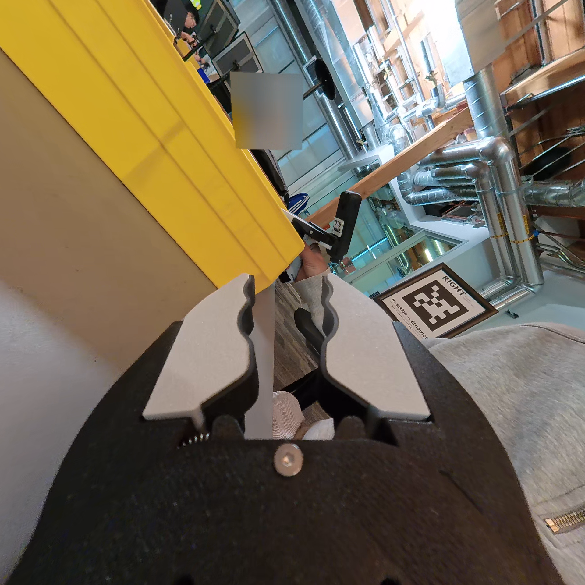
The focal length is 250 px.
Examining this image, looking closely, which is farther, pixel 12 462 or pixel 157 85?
pixel 157 85

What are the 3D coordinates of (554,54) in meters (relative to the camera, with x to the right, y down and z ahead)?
(2.309, -2.094, 2.164)

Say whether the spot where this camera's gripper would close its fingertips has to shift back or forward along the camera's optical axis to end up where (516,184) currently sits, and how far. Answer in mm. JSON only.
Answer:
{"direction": "forward", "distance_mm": 1971}

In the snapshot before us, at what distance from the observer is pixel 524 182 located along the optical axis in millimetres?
2108

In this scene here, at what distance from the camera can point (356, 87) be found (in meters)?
4.44

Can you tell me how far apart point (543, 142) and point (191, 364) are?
3983mm

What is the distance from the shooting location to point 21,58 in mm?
175

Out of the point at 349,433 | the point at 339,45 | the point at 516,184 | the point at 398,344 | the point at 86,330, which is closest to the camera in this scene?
the point at 349,433

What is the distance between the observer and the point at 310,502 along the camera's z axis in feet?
0.14

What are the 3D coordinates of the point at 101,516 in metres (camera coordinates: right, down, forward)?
(-0.033, 0.039, 0.043)

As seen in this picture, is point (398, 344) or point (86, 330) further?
point (86, 330)

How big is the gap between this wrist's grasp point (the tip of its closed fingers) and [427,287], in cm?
89.1

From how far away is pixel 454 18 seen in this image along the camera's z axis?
1848 millimetres

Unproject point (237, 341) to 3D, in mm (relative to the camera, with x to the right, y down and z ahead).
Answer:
(-18, 17, 83)

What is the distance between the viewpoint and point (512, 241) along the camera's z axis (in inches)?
95.82

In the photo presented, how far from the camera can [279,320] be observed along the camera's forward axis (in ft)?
9.62

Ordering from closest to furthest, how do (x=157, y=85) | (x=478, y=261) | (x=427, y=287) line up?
(x=157, y=85) < (x=427, y=287) < (x=478, y=261)

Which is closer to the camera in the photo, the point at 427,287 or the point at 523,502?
the point at 523,502

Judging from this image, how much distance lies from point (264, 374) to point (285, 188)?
5.380 ft

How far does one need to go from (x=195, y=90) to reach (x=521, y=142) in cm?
386.7

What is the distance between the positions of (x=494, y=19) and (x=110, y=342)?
3121 millimetres

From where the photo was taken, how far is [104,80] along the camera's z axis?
0.597 ft

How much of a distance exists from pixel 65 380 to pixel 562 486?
337 millimetres

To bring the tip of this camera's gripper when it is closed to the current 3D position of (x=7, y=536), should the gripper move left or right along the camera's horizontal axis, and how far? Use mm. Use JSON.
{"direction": "left", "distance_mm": 76}

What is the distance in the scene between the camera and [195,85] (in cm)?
18.4

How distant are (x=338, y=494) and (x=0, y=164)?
204 mm

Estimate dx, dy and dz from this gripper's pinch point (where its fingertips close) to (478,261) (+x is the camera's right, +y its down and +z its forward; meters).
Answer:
(2.287, -0.370, 2.867)
